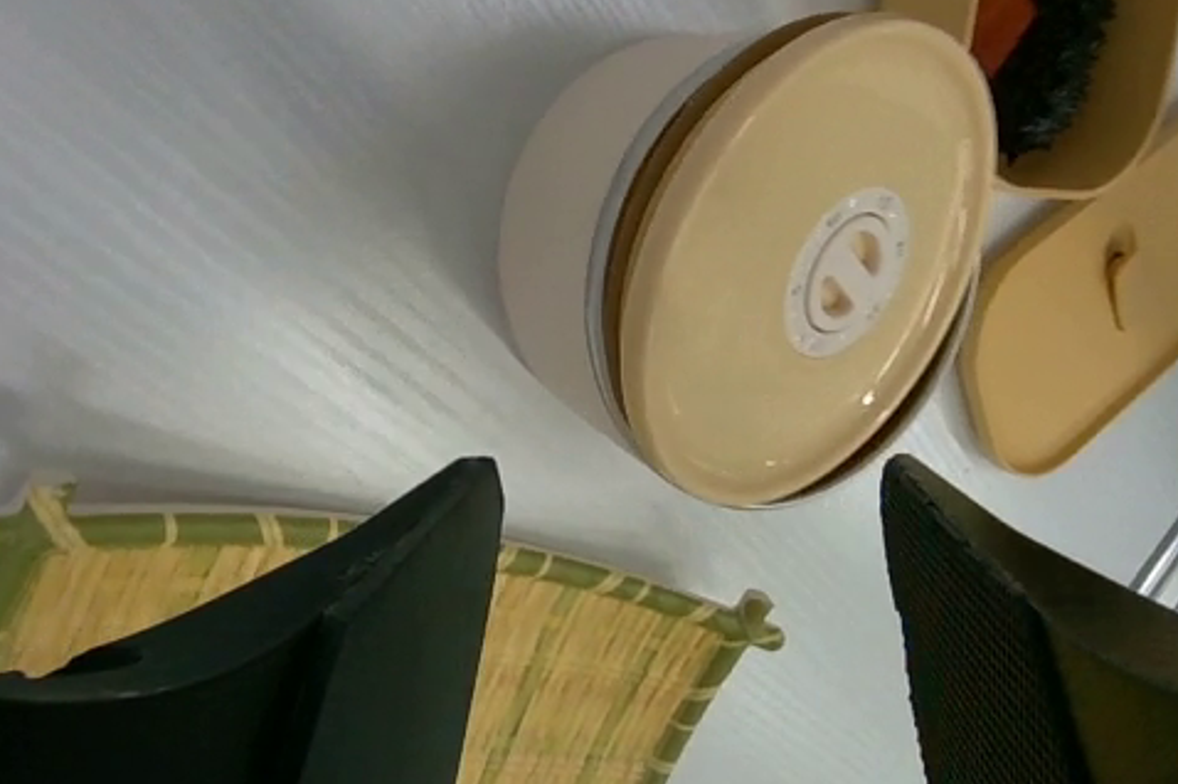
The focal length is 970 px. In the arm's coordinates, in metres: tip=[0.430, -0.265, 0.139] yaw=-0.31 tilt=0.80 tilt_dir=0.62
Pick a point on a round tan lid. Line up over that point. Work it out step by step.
Round tan lid: pixel (807, 250)
Where the gripper would land: (443, 329)
Gap right in the picture ≈ 0.060 m
Gap up in the picture ≈ 0.025 m
Picture right, in the arm's axes = (cos(yaw), sin(yaw)) = (cos(-0.31), sin(-0.31)) = (0.952, -0.305)
Picture up, in the arm's axes = (-sin(yaw), cos(yaw)) = (0.305, 0.952)
Move = gap right × picture right + gap up × picture up = 0.060 × (0.952, -0.305) + 0.025 × (0.305, 0.952) = (0.065, 0.006) m
Goal = tip + move = (0.430, -0.265) + (0.065, 0.006) = (0.495, -0.259) m
Length of the move = √(0.065² + 0.006²) = 0.065 m
Lined up before moving (within 0.02 m)? 0.065 ≥ 0.02, so no
